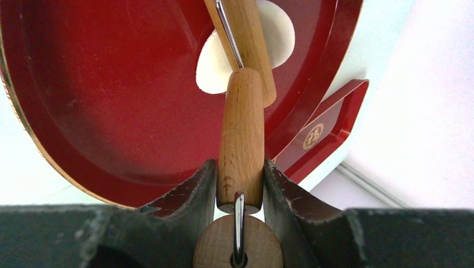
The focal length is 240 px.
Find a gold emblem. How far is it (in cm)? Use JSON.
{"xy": [313, 136], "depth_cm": 42.9}
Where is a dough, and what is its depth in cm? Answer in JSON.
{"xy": [213, 69], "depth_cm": 18.9}
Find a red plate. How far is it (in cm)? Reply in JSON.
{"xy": [122, 120], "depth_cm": 16.9}
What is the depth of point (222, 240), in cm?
8.6
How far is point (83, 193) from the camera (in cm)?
18.4
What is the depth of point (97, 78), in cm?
14.3
